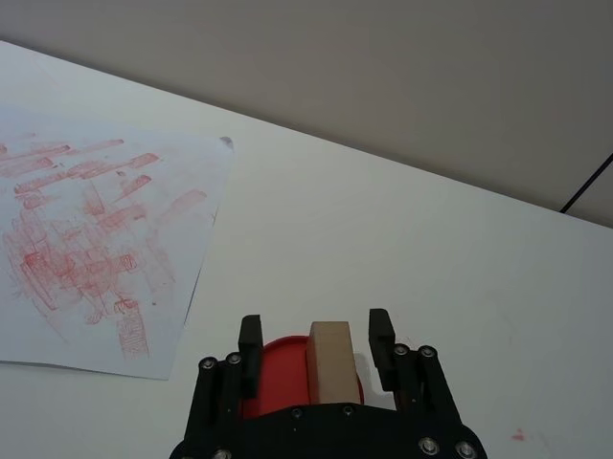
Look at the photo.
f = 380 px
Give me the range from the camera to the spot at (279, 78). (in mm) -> Approximately 337 mm
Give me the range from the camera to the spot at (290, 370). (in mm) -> Approximately 182 mm
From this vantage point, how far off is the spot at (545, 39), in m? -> Approximately 0.273 m
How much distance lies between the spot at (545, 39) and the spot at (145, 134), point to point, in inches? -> Approximately 12.3 in
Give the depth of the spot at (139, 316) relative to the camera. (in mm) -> Approximately 207 mm
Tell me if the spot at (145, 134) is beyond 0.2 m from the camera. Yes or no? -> Yes
